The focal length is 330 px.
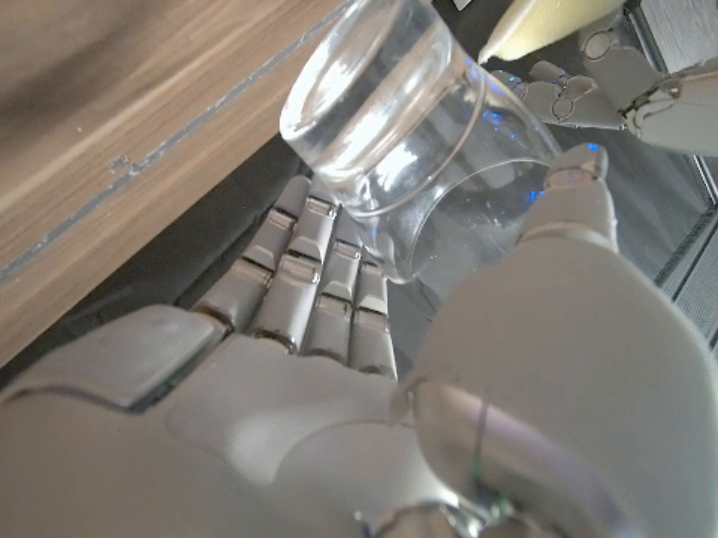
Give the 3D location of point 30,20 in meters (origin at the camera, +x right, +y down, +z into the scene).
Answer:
(-0.105, -0.073, 0.107)

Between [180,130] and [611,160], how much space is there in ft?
3.007

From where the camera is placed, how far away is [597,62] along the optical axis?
0.201m

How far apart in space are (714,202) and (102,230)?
4.381 ft

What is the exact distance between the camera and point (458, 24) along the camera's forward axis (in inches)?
27.34

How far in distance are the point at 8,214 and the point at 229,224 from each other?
340mm

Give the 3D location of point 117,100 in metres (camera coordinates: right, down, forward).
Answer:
(-0.126, -0.081, 0.174)

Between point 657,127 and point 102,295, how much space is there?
0.600m

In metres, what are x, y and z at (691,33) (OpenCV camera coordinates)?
(1.398, -0.913, 1.452)

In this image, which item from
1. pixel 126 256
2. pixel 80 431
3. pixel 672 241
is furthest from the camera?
pixel 672 241

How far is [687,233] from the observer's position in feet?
2.921

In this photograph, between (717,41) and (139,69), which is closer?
(139,69)

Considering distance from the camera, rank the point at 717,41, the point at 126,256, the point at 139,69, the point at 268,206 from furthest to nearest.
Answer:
the point at 717,41 → the point at 268,206 → the point at 126,256 → the point at 139,69

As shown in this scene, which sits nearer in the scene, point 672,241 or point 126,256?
point 126,256

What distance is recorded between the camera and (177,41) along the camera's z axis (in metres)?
0.173

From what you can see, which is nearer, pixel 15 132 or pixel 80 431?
pixel 80 431

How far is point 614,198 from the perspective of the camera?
80.6cm

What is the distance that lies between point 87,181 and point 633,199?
1.047 meters

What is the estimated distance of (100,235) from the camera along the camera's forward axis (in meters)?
0.310

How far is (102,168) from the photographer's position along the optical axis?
21.8cm

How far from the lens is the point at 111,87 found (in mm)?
162

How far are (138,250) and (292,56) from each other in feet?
1.105

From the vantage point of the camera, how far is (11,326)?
320mm
